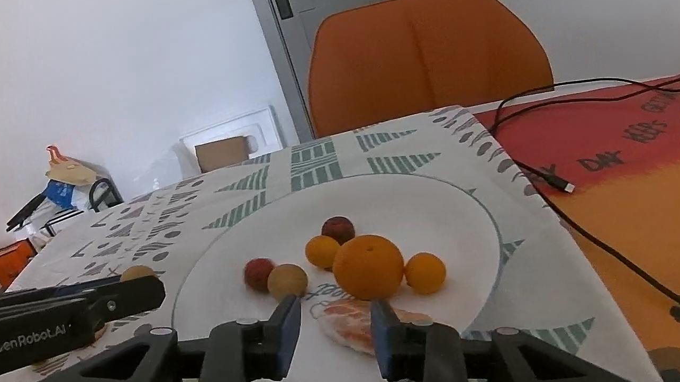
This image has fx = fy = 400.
Leave the rightmost of the two items and take the other. Which one gets taken, the orange @ (368, 263) or the dark red fruit @ (256, 272)?
the dark red fruit
Drawing a vertical divider line midway between the dark red fruit @ (256, 272) and the orange @ (368, 263), which side of it is the orange @ (368, 263) on, left or right?
right
